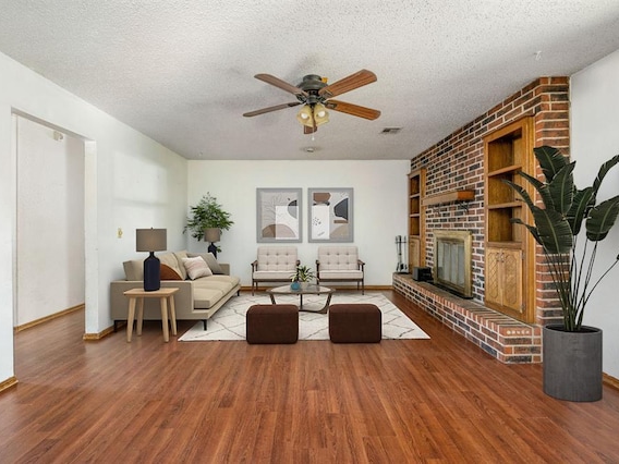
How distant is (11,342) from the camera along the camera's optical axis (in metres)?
3.15

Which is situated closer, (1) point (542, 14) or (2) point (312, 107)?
(1) point (542, 14)

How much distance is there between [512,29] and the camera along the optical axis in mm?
2731

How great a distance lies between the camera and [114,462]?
207cm

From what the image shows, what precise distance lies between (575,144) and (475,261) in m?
1.88

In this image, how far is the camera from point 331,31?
2.75m

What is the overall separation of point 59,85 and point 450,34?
11.8ft

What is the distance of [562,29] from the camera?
2.73 m

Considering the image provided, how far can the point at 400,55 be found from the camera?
10.3ft

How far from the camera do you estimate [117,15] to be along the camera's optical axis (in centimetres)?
253

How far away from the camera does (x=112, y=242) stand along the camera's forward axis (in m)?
4.82

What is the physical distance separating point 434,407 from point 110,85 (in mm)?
4024

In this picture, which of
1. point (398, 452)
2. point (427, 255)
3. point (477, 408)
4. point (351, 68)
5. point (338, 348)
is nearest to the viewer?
point (398, 452)

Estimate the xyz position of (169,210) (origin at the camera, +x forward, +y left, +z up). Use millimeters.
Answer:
(6822, 2475, 375)

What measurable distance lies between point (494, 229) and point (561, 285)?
170cm

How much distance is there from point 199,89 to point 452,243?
4047 mm

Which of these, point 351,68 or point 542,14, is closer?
point 542,14

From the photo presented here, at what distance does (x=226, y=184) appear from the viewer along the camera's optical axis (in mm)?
7940

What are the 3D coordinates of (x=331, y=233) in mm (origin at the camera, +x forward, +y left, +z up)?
(7983, -460, -34)

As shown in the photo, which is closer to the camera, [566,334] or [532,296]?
[566,334]

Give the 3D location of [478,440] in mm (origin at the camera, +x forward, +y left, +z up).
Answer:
(2275, -994, -1224)

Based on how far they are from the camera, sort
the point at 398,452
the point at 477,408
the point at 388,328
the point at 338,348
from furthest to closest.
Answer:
1. the point at 388,328
2. the point at 338,348
3. the point at 477,408
4. the point at 398,452

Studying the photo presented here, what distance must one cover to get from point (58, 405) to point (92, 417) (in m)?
0.39
